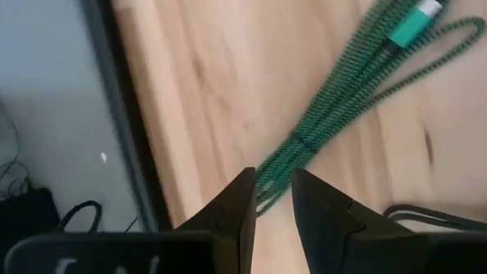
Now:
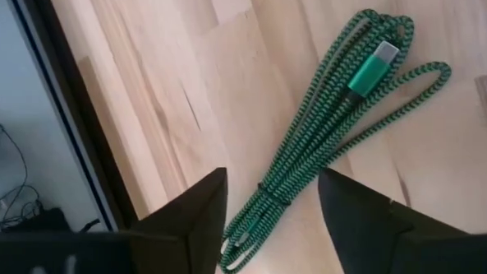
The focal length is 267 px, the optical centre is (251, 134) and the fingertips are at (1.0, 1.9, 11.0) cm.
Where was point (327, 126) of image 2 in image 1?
[363, 75]
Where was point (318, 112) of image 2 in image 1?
[357, 62]
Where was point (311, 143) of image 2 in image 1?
[347, 92]
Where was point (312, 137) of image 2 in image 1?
[348, 86]
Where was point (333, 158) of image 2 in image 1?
[365, 108]
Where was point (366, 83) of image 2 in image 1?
[406, 35]
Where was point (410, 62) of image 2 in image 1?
[448, 16]
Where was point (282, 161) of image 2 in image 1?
[317, 108]
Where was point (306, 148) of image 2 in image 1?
[341, 94]
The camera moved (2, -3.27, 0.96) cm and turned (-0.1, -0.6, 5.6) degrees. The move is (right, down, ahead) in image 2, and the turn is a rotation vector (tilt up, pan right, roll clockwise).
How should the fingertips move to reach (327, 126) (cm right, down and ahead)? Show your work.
In image 1: (363, 75)
Lens distortion: small
With the camera's turn undone = (363, 75) rotated by (0.1, 0.6, -5.6) degrees = (360, 63)
Disparity in y = 63 - 126 = -63 px
Pixels from centre = 63 - 134 = -71 px
Depth = (focal length * move down - pixels from centre * move ahead) / disparity = (267 * (-3.27) - (-71) * 0.96) / (-63) = (-873.09 - (-68.16)) / (-63) = -804.93 / (-63) = 12.8 cm
Right of the camera = (x - centre x) * depth / focal length = (327 - 251) * 12.8 / 267 = 3.6 cm
Down from the camera = (y - centre y) * depth / focal length = (126 - 134) * 12.8 / 267 = -0.4 cm
From the fingertips = (right, down, depth) - fingertips = (3.6, -0.4, 12.8) - (1.0, 1.9, 11.0) = (2.6, -2.3, 1.8) cm
Would closing now pinch that exact spot? no
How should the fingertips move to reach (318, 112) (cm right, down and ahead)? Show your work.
In image 1: (357, 62)
Lens distortion: small
With the camera's turn undone = (357, 62) rotated by (0.1, 0.6, -5.6) degrees = (353, 51)
Disparity in y = 51 - 112 = -61 px
Pixels from centre = 51 - 134 = -83 px
Depth = (focal length * move down - pixels from centre * move ahead) / disparity = (267 * (-3.27) - (-83) * 0.96) / (-61) = (-873.09 - (-79.68)) / (-61) = -793.41 / (-61) = 13.0 cm
Right of the camera = (x - centre x) * depth / focal length = (318 - 251) * 13.0 / 267 = 3.3 cm
Down from the camera = (y - centre y) * depth / focal length = (112 - 134) * 13.0 / 267 = -1.1 cm
From the fingertips = (right, down, depth) - fingertips = (3.3, -1.1, 13.0) - (1.0, 1.9, 11.0) = (2.3, -3.0, 2.0) cm
Would closing now pinch that exact spot? no
